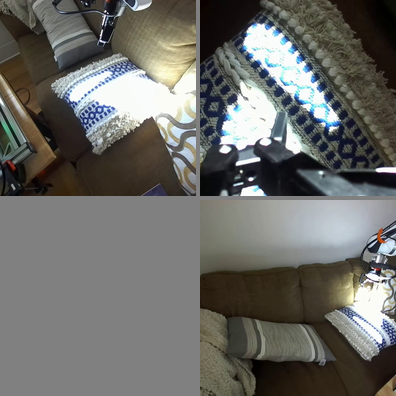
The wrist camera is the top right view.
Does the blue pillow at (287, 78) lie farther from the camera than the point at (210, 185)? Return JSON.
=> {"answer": true}
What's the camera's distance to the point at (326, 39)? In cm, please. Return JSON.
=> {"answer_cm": 41}
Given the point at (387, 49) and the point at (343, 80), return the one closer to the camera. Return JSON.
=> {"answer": "point at (343, 80)"}
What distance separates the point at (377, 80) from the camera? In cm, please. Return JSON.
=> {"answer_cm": 45}
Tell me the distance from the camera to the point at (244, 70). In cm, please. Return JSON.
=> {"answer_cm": 41}
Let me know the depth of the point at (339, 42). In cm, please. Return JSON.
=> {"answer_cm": 42}
